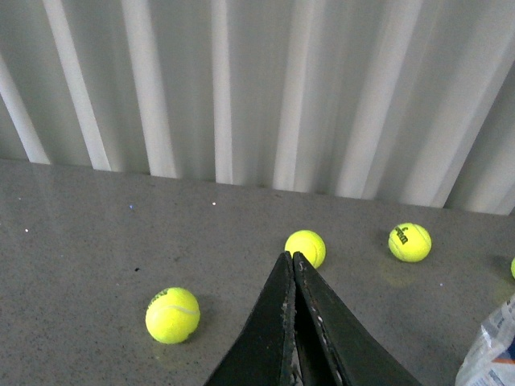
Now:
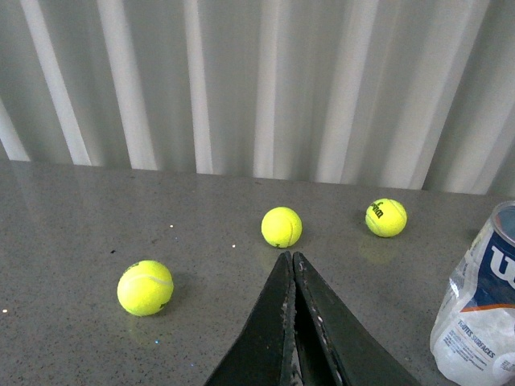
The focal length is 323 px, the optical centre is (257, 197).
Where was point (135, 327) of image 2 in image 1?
[162, 354]
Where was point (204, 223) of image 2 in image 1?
[226, 240]
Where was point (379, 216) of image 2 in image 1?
[403, 242]
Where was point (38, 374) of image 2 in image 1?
out of view
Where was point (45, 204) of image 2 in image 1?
[67, 213]
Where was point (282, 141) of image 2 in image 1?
[305, 155]
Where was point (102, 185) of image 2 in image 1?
[123, 193]
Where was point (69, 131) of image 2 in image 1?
[90, 137]
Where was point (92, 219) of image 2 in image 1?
[115, 231]
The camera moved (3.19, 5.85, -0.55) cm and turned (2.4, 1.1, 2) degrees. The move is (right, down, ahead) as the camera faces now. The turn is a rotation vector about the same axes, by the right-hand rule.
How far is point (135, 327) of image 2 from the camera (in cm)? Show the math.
Match in image 1: (162, 354)
Lens distortion: small
Corrected for the turn = (162, 354) rotated by (-2.4, -1.1, -2) degrees = (159, 376)
Disparity in y = 376 - 327 = 49 px
Pixels from centre = 376 - 197 = 179 px
Depth = (focal length * move down - pixels from centre * move ahead) / disparity = (323 * 5.85 - 179 * (-0.55)) / 49 = (1889.55 - (-98.45)) / 49 = 1988 / 49 = 40.6 cm
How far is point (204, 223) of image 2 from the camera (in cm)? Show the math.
Match in image 1: (226, 240)
Lens distortion: small
Corrected for the turn = (226, 240) rotated by (-2.4, -1.1, -2) degrees = (221, 255)
Disparity in y = 255 - 223 = 32 px
Pixels from centre = 255 - 197 = 58 px
Depth = (focal length * move down - pixels from centre * move ahead) / disparity = (323 * 5.85 - 58 * (-0.55)) / 32 = (1889.55 - (-31.9)) / 32 = 1921.45 / 32 = 60.0 cm
